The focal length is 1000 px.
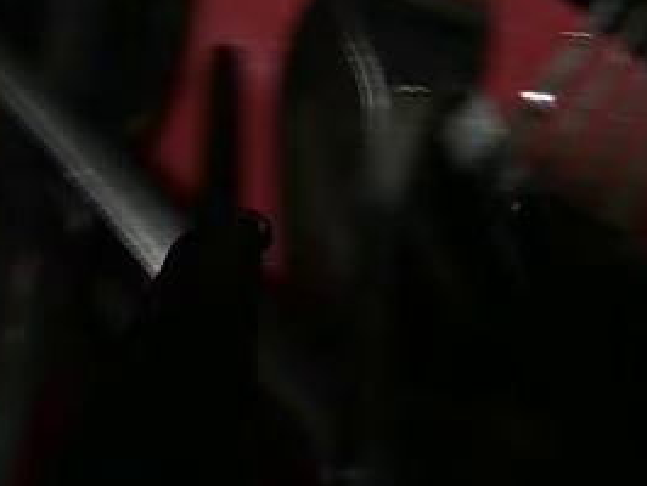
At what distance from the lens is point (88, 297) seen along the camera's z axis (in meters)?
0.12

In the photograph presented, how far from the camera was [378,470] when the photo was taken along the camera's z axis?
0.305 ft

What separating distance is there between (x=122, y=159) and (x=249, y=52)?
1.67 inches

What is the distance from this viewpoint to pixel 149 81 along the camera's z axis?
0.15 metres

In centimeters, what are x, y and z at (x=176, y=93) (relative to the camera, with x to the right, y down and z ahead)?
(-2.2, -2.3, 15.2)

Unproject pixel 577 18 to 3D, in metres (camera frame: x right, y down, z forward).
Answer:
(0.041, -0.037, 0.161)

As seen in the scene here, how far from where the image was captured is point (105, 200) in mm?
118

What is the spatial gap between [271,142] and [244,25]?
25mm

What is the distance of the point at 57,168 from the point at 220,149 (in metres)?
0.03

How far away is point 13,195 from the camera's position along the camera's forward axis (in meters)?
0.12

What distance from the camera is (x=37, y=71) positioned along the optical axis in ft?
0.42

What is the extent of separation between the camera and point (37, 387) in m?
0.11

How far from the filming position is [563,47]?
0.519 ft

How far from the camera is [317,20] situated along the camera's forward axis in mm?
145

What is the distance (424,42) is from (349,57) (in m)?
0.01

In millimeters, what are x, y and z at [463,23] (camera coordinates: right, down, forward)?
(20, -32, 143)
